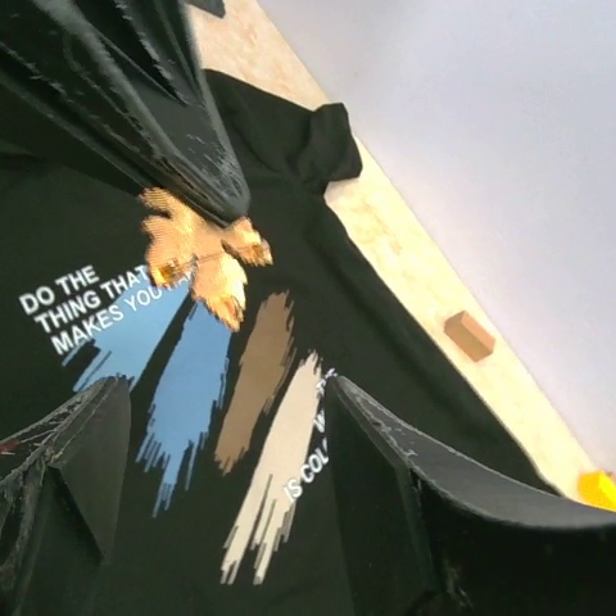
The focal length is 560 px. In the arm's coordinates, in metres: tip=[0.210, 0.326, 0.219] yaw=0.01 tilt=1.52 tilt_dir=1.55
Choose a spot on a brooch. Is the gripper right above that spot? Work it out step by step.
Brooch: pixel (204, 257)
Spot straight below the gripper: (24, 551)
Error right in the picture ~ -0.011 m (measured parallel to the ground, though from here the point appears right of the landing spot)
Error up in the picture ~ 0.036 m
Picture right, in the arm's axes = (cos(yaw), sin(yaw)) = (cos(0.01), sin(0.01)) = (1.000, 0.010)
Picture up, in the arm's axes = (-sin(yaw), cos(yaw)) = (-0.010, 1.000)
Move = error right * picture right + error up * picture up = -0.011 * (1.000, 0.010) + 0.036 * (-0.010, 1.000) = (-0.011, 0.036) m
Target = tip + move = (0.210, 0.326) + (-0.011, 0.036) = (0.199, 0.362) m
Distance to move = sqrt((-0.011)**2 + 0.036**2) = 0.038 m
Lined up (within 0.02 m)? 0.038 >= 0.02, so no
